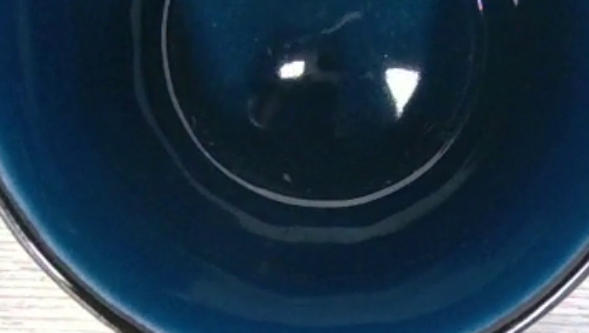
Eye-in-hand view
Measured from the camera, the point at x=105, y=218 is 4.5 inches away.
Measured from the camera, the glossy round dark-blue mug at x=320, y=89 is 6.0 inches away.
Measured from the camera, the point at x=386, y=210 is 5.7 inches away.
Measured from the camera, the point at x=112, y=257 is 4.3 inches away.
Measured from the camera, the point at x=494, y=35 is 5.4 inches away.
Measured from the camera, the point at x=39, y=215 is 4.0 inches away.
